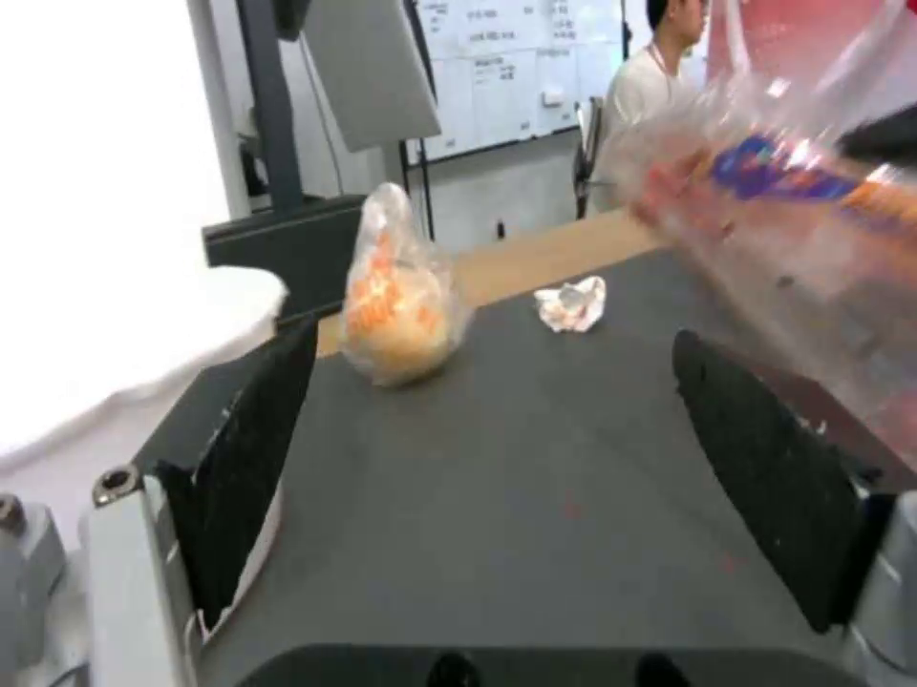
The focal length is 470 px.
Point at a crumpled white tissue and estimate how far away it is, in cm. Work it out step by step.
Pixel: (572, 304)
Endpoints: (539, 317), (606, 299)
Size in the image = √((606 - 539)² + (317 - 299)²) = 69 px
True size ≈ 5.7 cm
Distance = focal length × true size / size in the image = 470 × 5.7 / 69 = 38.8 cm
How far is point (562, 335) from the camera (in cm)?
37.9
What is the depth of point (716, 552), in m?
0.182
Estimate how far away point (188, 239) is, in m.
0.599
